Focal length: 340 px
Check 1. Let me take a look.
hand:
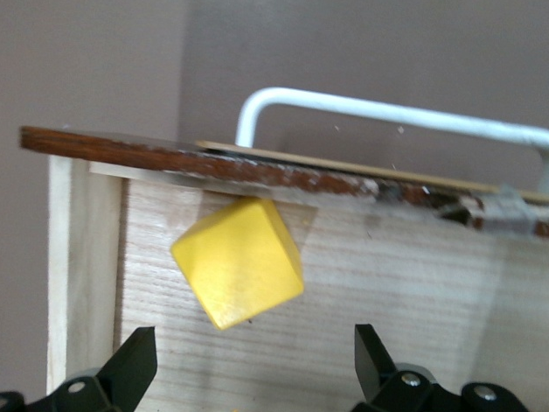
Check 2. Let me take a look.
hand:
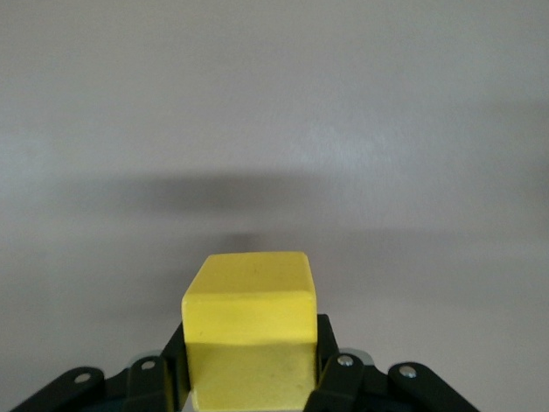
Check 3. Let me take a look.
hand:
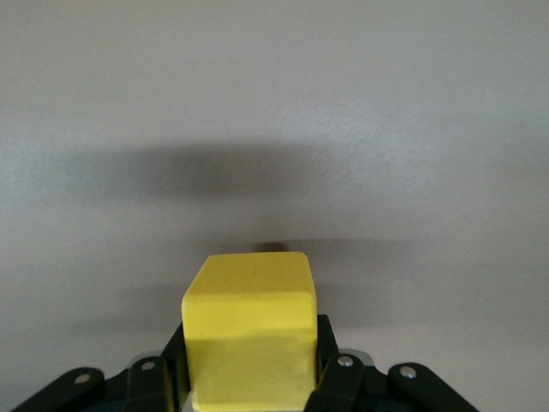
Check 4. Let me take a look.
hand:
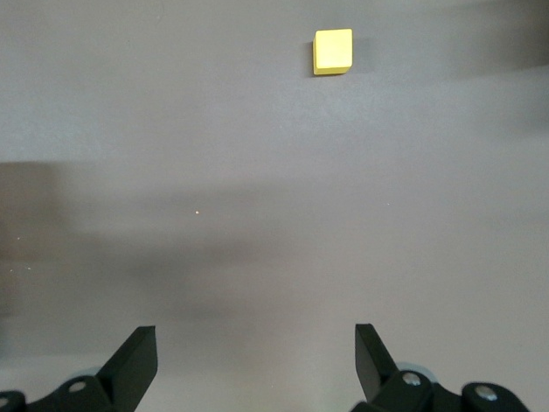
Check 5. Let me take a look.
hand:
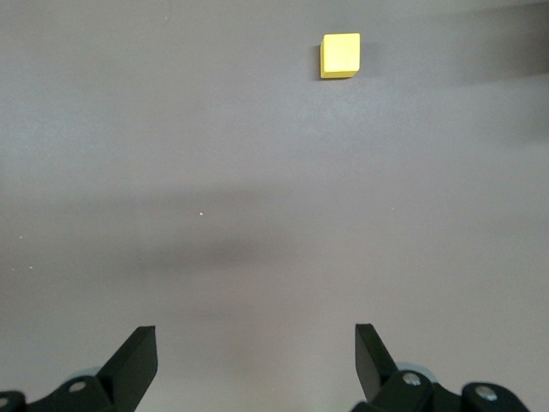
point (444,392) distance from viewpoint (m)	0.11
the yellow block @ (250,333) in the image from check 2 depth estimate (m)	0.12
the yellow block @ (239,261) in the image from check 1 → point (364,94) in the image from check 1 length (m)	0.19
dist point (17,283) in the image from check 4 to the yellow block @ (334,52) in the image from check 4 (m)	0.65
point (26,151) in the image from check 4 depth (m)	0.55
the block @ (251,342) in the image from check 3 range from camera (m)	0.12
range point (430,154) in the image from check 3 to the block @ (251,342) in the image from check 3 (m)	0.13
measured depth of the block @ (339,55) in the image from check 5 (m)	0.46
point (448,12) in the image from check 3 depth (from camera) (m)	0.17
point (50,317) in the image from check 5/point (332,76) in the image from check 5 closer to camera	point (332,76) in the image from check 5
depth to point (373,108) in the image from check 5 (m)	0.52
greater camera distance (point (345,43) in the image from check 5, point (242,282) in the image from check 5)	point (242,282) in the image from check 5
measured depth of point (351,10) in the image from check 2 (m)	0.24
